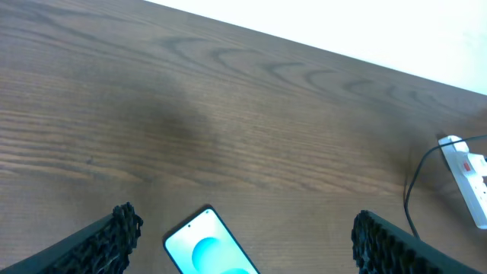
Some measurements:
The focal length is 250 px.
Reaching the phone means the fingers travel 5 cm left, 19 cm down and 14 cm forward.
